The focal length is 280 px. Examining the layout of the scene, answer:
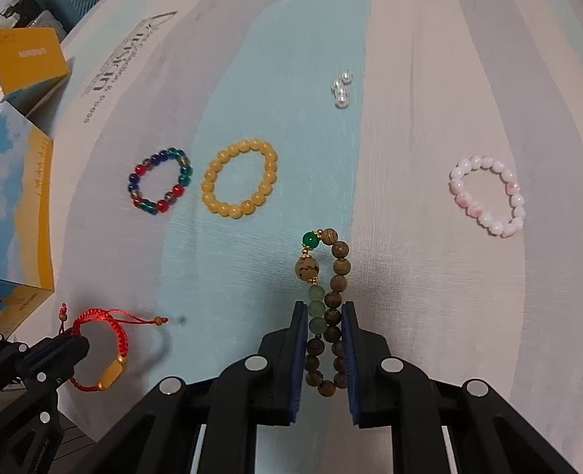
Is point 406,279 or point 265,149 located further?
point 265,149

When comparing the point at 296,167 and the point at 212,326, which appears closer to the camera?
the point at 212,326

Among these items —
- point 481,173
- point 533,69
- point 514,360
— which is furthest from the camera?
point 533,69

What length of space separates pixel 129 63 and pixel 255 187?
321 millimetres

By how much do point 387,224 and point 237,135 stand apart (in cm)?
14.5

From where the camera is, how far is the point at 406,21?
10.39 inches

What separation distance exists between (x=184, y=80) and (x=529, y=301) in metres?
0.40

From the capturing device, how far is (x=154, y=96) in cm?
26.3

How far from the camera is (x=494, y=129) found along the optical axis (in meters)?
0.20

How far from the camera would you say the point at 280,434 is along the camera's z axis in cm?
16.6

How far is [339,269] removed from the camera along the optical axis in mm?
126

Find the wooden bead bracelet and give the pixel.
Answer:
[326,305]

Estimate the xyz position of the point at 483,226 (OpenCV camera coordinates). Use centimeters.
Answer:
(14.8, -0.9, 17.9)

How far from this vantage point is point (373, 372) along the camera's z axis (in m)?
0.07

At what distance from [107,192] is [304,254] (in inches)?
8.76

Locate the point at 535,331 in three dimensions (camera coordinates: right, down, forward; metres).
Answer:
(0.197, 0.078, 0.152)

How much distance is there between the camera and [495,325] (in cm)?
16.0

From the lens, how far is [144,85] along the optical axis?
27.4 centimetres
